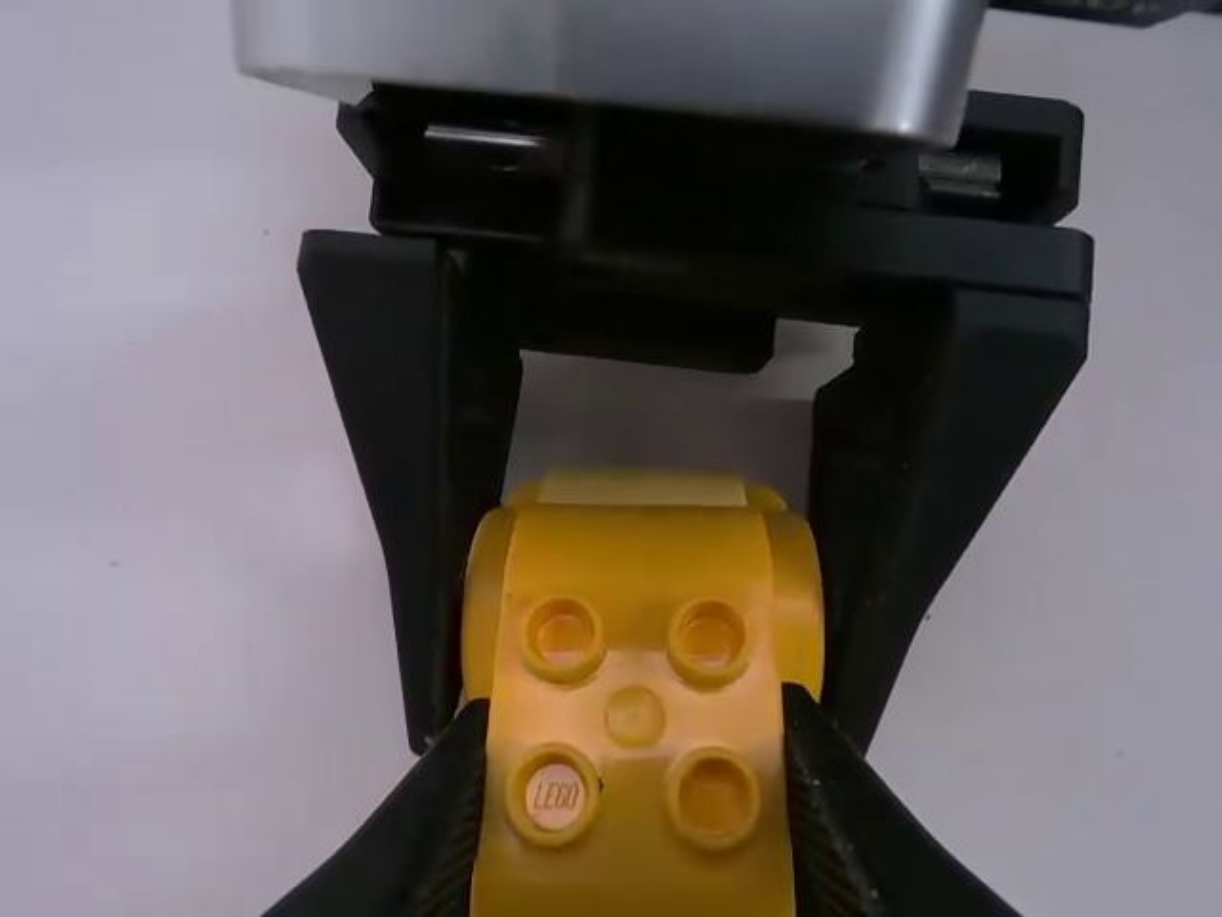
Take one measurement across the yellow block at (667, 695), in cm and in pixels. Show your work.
Actual span ≈ 3.7 cm
Edges: (470, 695), (779, 695)
Apparent span = 779 - 470 = 309 px
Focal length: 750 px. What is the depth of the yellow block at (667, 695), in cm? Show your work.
Depth = focal length * actual span / apparent span = 750 * 3.7 / 309 = 9.0 cm
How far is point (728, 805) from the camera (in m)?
0.079
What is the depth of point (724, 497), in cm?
10.7
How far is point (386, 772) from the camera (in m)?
0.129
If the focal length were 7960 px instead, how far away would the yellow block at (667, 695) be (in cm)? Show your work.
Depth = focal length * actual span / apparent span = 7960 * 3.7 / 309 = 95.3 cm
